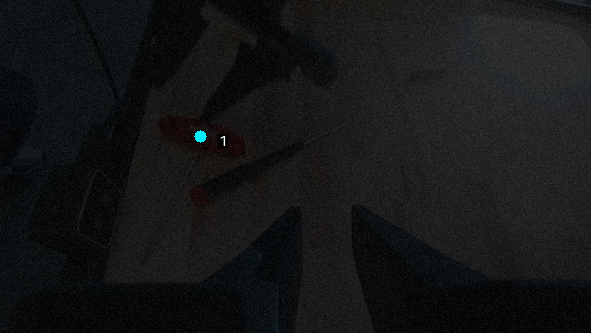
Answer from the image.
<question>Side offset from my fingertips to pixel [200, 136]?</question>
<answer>3.8 in to the left</answer>
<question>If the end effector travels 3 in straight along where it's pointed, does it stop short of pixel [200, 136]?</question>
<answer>yes</answer>
